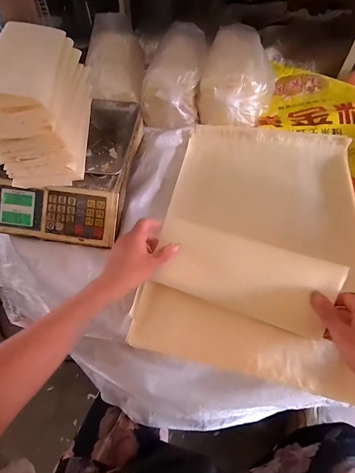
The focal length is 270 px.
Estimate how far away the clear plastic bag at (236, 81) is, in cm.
65.4
